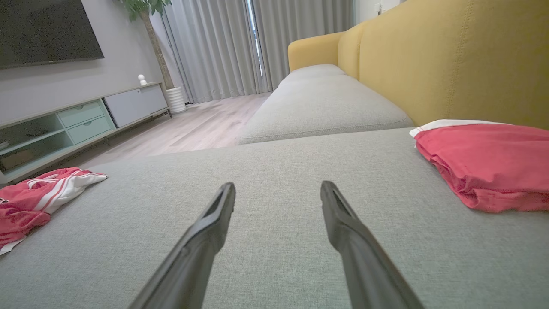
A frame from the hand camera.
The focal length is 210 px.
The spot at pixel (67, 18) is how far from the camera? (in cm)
About 191.5 centimetres.
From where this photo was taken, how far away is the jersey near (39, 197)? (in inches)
About 12.9 inches.
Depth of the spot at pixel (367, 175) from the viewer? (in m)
About 0.289 metres.
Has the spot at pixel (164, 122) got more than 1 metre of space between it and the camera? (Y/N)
Y.
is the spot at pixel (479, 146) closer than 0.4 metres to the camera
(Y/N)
Y.
